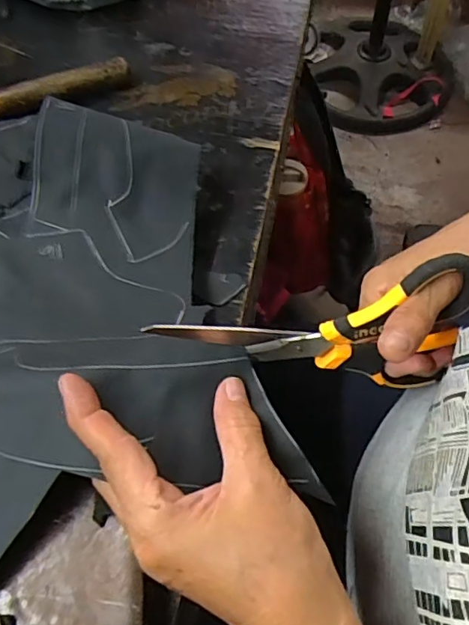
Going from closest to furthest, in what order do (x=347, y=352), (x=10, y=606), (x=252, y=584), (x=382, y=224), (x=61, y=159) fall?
(x=252, y=584)
(x=10, y=606)
(x=347, y=352)
(x=61, y=159)
(x=382, y=224)

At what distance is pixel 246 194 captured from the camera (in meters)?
0.387

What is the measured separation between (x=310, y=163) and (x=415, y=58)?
0.948m

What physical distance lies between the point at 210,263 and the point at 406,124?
4.017ft

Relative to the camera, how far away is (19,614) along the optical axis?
261 millimetres

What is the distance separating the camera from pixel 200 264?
358 mm

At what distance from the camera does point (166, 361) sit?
11.32 inches

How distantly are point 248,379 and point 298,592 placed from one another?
0.339 feet

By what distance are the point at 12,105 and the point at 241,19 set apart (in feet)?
0.747

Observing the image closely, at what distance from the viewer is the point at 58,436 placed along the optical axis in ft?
0.890

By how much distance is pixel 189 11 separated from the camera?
491mm

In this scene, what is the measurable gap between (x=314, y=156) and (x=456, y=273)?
503 millimetres

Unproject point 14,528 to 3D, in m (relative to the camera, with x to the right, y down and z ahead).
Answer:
(-0.099, 0.097, 0.260)

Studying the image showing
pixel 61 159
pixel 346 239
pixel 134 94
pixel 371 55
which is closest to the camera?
pixel 61 159

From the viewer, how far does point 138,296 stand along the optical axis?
327 millimetres

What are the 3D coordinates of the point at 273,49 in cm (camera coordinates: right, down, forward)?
(3.6, -24.4, 46.1)

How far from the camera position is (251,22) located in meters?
0.482

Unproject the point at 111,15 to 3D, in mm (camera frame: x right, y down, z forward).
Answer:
(-117, -284, 486)

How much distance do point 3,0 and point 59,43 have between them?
0.074 meters

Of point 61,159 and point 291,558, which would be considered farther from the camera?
point 61,159

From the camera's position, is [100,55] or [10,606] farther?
[100,55]

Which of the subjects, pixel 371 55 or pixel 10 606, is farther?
pixel 371 55

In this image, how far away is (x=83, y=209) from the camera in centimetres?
34.8
